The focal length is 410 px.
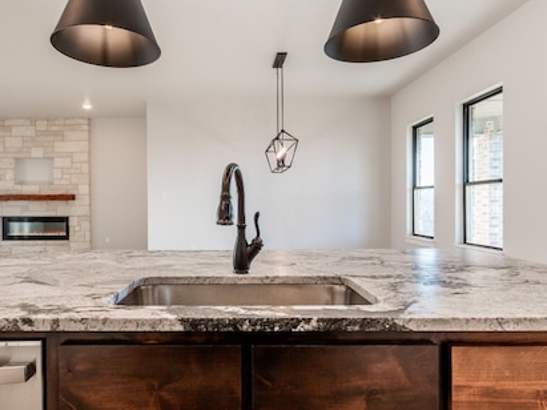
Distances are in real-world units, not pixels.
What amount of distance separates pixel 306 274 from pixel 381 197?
16.6ft

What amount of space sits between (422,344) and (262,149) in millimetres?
5270

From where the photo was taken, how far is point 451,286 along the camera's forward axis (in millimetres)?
1209

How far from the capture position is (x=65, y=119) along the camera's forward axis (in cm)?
696

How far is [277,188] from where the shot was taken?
238 inches

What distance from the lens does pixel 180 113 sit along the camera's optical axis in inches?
233

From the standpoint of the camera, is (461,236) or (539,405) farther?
(461,236)

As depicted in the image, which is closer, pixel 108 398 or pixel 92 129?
pixel 108 398

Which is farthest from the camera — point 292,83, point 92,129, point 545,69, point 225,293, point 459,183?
point 92,129

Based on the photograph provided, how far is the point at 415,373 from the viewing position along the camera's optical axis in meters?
0.89

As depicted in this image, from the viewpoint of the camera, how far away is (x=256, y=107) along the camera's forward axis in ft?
19.7

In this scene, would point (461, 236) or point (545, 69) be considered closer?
point (545, 69)

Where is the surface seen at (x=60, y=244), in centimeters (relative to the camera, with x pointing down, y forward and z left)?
(71, 699, 386)

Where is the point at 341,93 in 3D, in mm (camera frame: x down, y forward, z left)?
(-1546, 5890, -912)

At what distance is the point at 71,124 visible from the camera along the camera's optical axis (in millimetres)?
6955

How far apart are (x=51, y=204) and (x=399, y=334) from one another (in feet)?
24.4

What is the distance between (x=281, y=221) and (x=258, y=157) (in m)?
0.99

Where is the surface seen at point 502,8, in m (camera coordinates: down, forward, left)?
(-1.51, 3.40, -1.73)

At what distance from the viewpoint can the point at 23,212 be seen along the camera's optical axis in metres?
6.88

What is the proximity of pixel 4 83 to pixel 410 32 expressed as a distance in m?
5.05

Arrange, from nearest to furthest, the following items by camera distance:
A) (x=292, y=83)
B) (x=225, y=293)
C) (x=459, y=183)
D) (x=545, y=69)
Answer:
(x=225, y=293), (x=545, y=69), (x=459, y=183), (x=292, y=83)

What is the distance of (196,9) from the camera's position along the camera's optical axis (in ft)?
10.3

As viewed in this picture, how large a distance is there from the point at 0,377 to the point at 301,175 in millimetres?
5455
